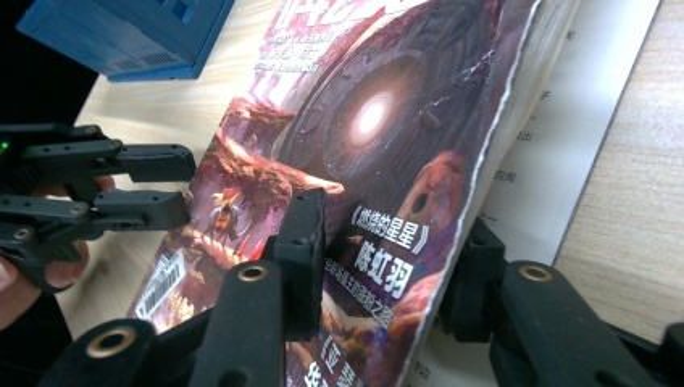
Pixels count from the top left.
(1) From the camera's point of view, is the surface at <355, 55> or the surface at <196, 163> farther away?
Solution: the surface at <196, 163>
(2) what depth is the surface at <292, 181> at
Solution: about 5.7 inches
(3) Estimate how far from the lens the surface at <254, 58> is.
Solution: about 9.0 inches
